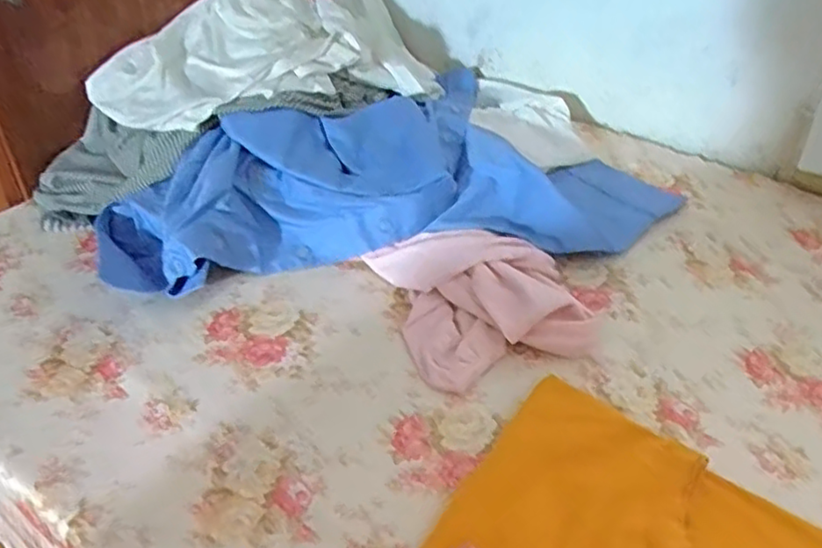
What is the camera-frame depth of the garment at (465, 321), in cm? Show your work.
Opposite edges: (415, 366), (593, 314)
Real size across the view ≈ 15.2 cm
Size in pixels = √((593 - 415)² + (366 - 314)²) = 185 px
Focal length ≈ 690 px
Depth = focal length × real size / size in pixels = 690 × 15.2 / 185 = 56.7 cm
